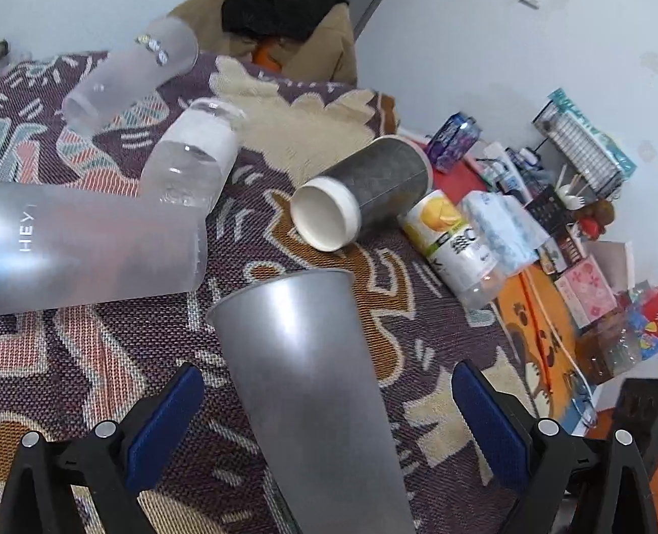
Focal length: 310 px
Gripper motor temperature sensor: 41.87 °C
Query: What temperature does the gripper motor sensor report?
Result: The gripper motor sensor reports a temperature of 41.87 °C.
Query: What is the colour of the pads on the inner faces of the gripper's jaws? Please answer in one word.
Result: Blue
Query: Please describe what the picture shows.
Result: The picture shows a robotic gripper above a patterned cloth on which several cups and bottles are lying, with assorted items cluttered on the right.
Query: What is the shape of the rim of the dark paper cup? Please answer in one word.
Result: Circular
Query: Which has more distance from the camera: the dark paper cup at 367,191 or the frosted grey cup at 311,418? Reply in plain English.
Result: The dark paper cup is further away.
